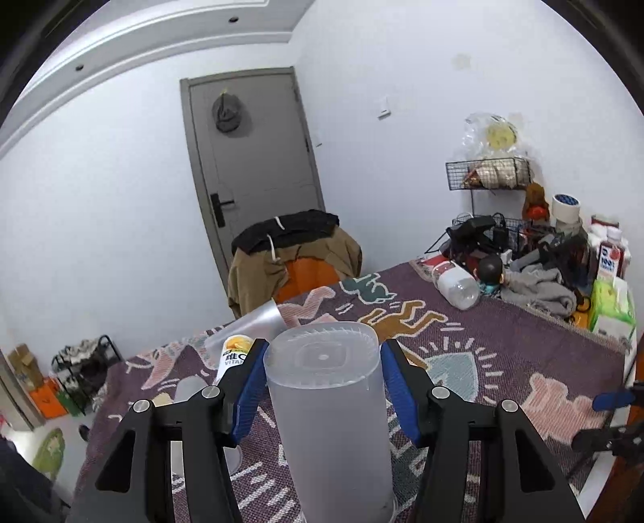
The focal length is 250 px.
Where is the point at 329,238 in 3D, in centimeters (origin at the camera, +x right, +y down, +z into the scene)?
(2.6, -17.9, 108.4)

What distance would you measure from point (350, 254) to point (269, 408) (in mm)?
873

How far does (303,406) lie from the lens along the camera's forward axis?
0.093 meters

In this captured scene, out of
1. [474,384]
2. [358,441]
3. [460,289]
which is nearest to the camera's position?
[358,441]

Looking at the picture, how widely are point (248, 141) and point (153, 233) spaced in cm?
91.4

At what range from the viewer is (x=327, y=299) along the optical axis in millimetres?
547

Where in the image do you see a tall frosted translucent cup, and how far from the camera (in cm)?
[328, 406], 9.2 cm

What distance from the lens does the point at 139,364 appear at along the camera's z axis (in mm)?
394

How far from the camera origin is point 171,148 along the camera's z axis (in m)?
1.265

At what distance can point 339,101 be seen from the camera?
1206 millimetres

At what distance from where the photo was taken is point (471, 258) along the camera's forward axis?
55.1 centimetres

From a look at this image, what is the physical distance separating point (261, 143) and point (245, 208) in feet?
1.640

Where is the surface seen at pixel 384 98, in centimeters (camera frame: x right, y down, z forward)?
(28.8, -86.5, 92.7)

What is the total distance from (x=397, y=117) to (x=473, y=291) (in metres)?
0.922

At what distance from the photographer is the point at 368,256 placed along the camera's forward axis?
5.167 ft

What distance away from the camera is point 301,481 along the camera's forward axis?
0.347 feet

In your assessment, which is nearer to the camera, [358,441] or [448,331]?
[358,441]
